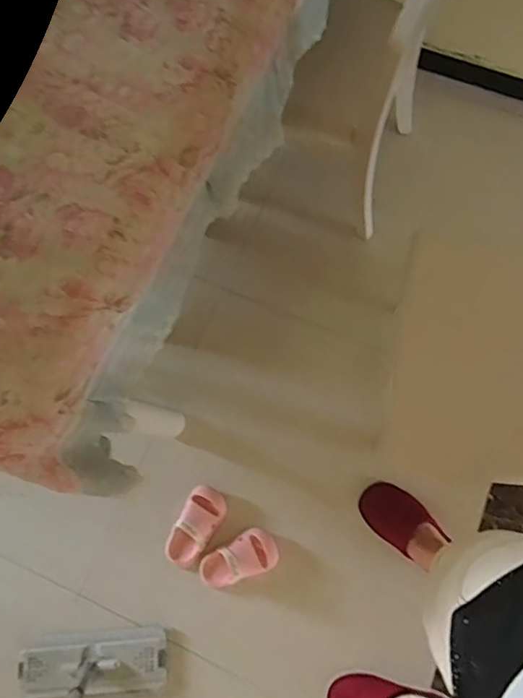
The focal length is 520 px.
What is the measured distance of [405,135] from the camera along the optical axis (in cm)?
146.8

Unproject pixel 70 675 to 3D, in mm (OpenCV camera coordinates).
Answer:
(-413, 711, 1254)

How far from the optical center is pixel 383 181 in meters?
1.49

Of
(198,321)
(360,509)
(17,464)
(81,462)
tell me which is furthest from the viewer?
(198,321)

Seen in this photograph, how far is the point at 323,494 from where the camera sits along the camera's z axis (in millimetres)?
1290

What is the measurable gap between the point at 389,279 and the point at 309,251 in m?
0.24

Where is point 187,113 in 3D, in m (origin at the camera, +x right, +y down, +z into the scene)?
(-0.094, -0.300, 0.646)

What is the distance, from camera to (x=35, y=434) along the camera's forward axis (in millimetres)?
618

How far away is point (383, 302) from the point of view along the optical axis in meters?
1.36

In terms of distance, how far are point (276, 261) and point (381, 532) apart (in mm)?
746

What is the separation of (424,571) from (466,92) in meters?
1.33

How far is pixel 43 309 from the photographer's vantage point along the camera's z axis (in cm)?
61.1

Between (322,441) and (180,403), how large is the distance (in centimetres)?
37.1

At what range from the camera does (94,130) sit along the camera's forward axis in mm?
655

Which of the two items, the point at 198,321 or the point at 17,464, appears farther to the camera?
the point at 198,321

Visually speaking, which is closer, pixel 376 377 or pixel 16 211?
pixel 16 211

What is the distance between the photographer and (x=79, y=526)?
130.9 centimetres

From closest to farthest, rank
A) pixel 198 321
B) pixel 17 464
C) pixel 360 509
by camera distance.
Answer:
1. pixel 17 464
2. pixel 360 509
3. pixel 198 321

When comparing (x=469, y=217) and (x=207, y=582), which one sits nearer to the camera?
(x=207, y=582)

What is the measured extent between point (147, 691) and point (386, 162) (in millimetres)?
1464

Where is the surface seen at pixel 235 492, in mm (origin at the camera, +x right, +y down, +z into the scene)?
(-58, 344, 1307)

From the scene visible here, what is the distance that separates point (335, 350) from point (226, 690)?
2.649ft

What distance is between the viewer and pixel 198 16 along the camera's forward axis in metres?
0.68
